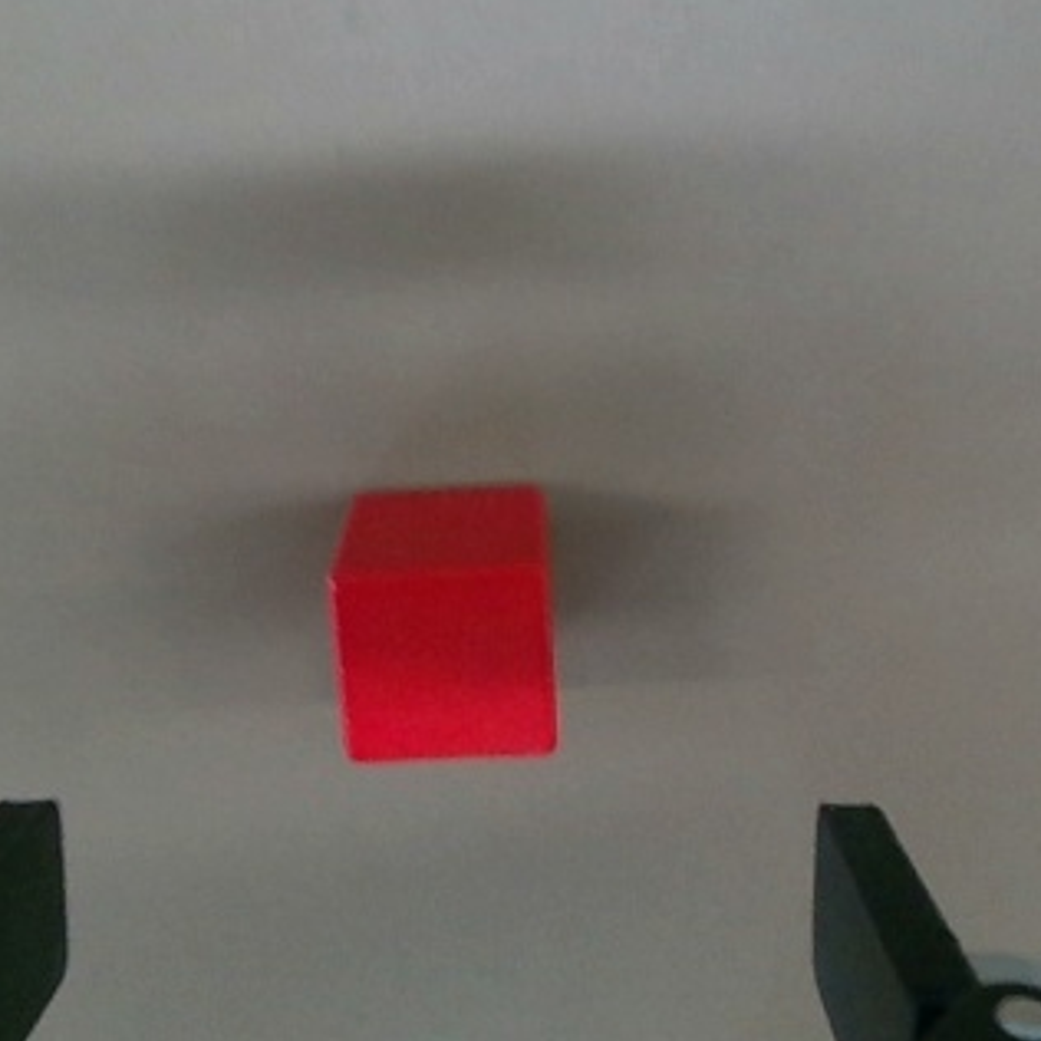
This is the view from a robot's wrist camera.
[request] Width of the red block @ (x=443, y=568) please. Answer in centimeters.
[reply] 4.7 cm
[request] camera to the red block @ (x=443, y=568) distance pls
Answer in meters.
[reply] 0.280 m
